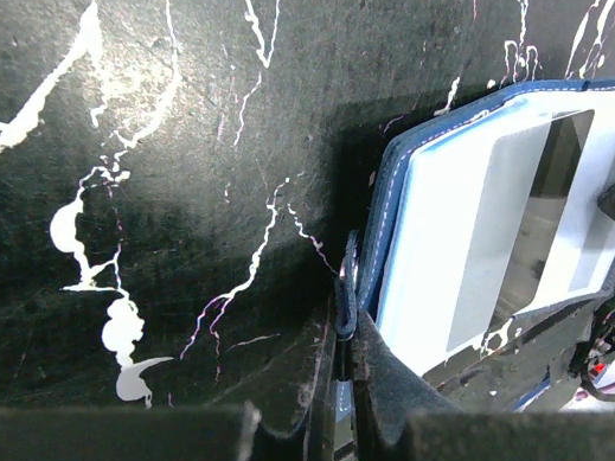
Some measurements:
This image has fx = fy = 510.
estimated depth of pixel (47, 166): 8.6 centimetres
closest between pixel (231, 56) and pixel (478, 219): pixel (231, 56)
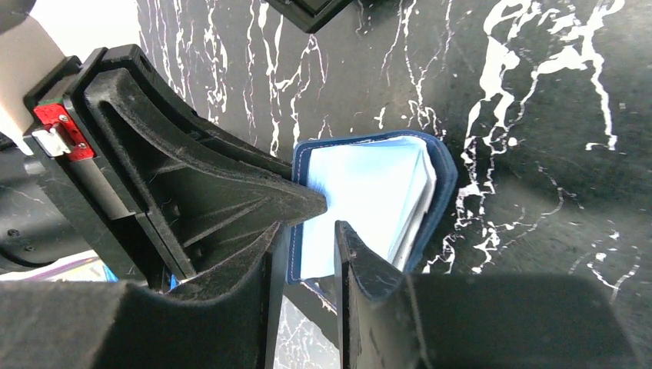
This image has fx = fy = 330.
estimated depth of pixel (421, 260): 25.5 centimetres
